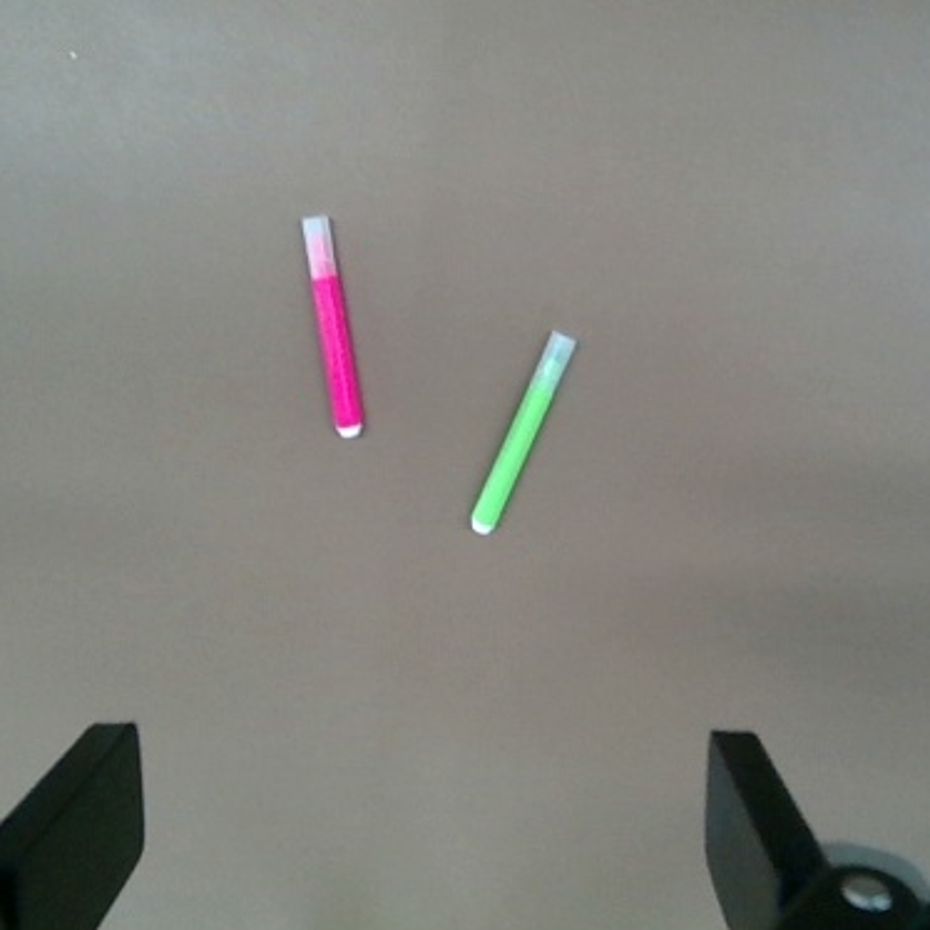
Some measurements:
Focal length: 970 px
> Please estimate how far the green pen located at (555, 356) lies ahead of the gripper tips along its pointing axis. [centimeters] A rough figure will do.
42cm
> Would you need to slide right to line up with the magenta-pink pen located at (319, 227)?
no
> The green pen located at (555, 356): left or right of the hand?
right
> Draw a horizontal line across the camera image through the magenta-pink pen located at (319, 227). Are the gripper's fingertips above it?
no
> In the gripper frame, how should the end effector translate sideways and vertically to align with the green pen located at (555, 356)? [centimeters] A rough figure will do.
5cm to the right, 4cm up
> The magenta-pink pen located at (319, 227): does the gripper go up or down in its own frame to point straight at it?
up
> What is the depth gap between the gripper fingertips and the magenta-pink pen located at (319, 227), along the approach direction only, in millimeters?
421mm
